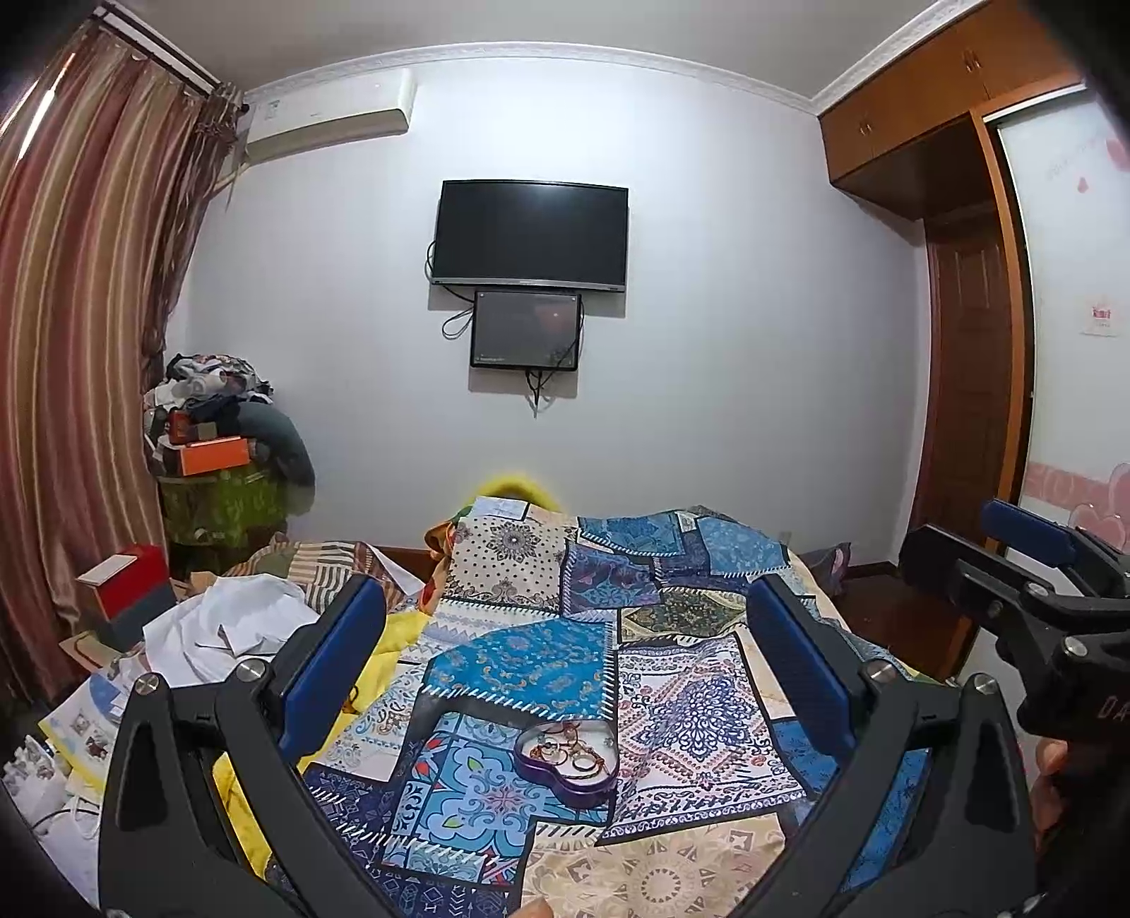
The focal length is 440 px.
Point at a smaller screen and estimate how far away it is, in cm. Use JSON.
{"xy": [527, 329], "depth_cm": 153.3}
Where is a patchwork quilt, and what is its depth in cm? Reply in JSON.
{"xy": [671, 707], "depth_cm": 41.6}
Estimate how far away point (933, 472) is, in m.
1.626
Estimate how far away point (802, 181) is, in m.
1.549
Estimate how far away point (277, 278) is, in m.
1.479
